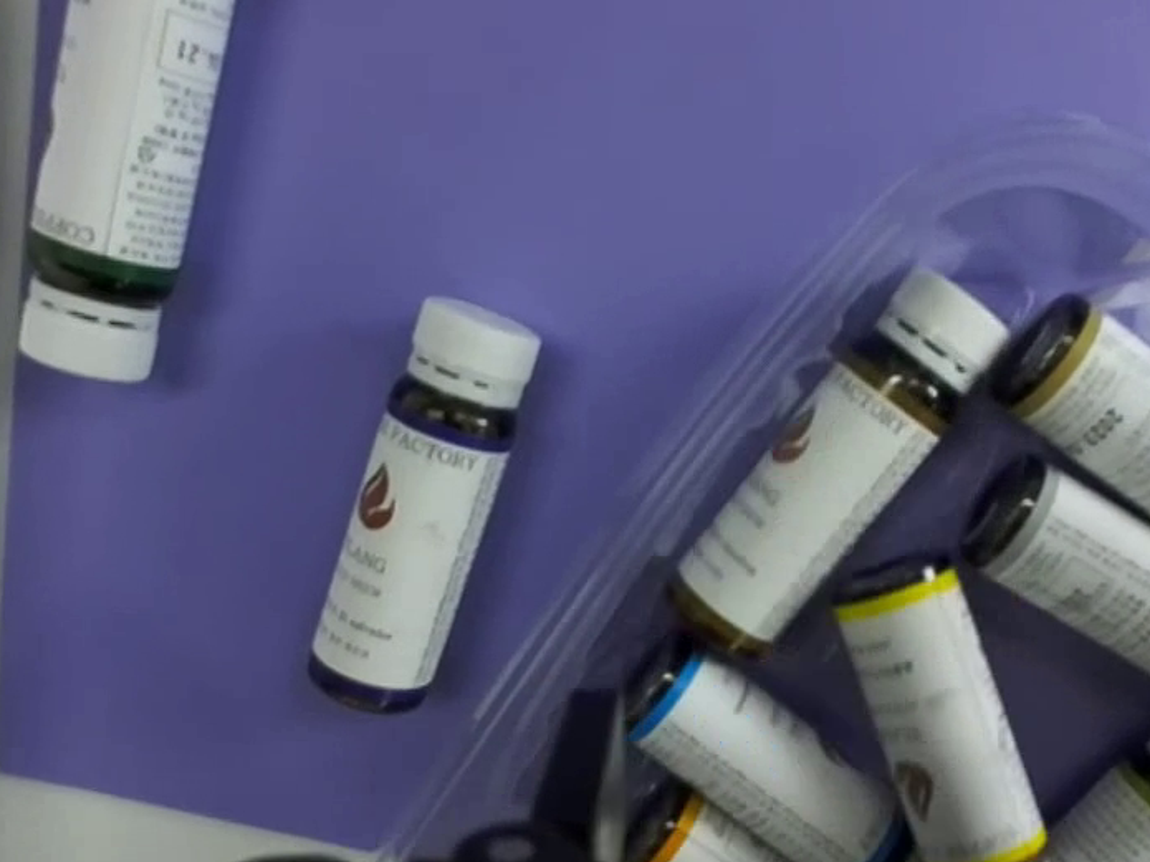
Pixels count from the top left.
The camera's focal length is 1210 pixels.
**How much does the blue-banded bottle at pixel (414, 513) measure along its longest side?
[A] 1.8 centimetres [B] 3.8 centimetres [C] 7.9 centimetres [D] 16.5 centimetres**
[C]

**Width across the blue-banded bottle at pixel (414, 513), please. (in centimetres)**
2.3 centimetres

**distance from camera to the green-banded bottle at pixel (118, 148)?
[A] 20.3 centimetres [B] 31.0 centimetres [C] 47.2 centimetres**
[A]

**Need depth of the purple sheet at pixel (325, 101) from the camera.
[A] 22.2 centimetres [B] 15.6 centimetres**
[A]

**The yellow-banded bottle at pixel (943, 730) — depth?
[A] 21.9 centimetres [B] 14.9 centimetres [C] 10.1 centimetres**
[A]

